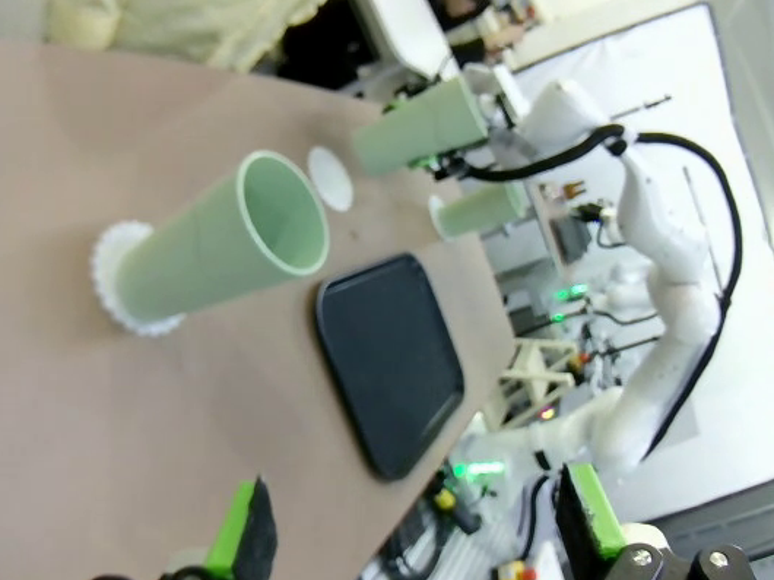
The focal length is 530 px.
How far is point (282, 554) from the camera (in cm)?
45.3
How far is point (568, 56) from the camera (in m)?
2.802
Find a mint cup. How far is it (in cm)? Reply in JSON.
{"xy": [251, 234], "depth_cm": 30.9}
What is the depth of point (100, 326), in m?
0.371
